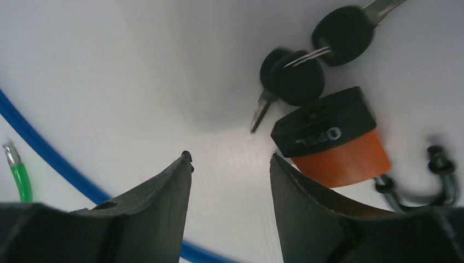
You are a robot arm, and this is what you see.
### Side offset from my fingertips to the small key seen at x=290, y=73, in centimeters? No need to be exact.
Right: 3 centimeters.

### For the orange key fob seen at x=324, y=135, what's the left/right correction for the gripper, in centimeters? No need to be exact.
Right: 4 centimeters.

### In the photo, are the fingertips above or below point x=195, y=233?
Above.

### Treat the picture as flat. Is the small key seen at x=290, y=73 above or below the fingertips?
Above.

